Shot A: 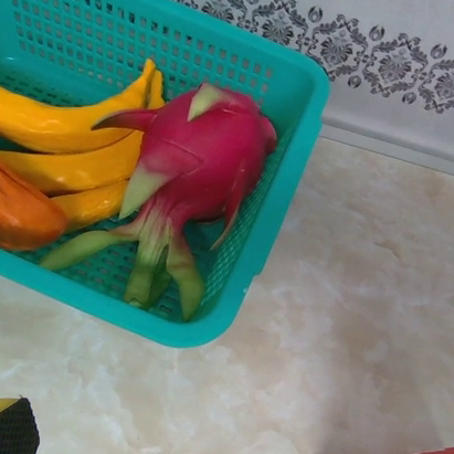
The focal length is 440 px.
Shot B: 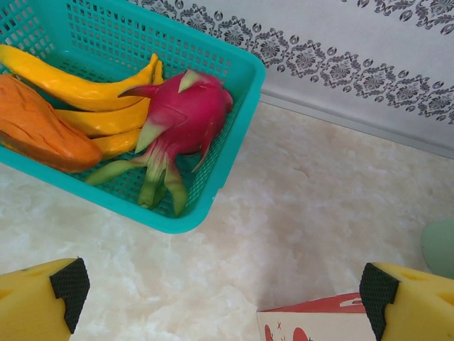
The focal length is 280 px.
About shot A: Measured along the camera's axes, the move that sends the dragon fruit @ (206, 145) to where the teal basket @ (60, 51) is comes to 15.3 centimetres left, 12.3 centimetres up and 11.0 centimetres forward.
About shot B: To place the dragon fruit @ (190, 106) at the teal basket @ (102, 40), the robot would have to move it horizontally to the left in the image.
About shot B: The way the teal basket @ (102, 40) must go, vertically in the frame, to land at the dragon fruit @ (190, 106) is down.
